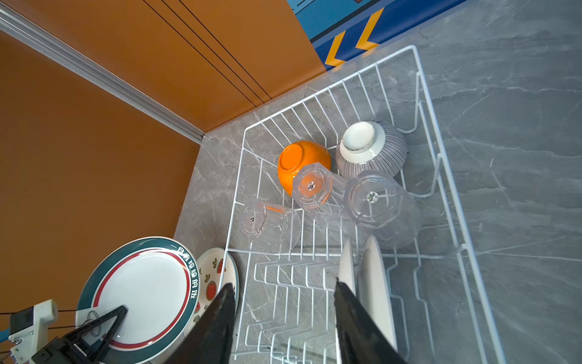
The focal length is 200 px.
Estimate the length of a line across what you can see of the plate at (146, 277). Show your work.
Real size ≈ 19.9 cm
Edges: (108, 255), (172, 343)
Size in the image = √((172 - 108)² + (343 - 255)²) = 109 px
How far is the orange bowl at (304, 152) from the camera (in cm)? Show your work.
Real size ≈ 10.4 cm
Edges: (278, 177), (324, 147)
Size in the image = √((324 - 278)² + (177 - 147)²) = 55 px
Distance from the camera = focal length · real size / size in the image = 200 · 10.4 / 55 = 37.8 cm
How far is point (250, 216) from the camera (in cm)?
35.2
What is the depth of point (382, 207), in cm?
22.7
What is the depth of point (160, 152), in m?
0.780
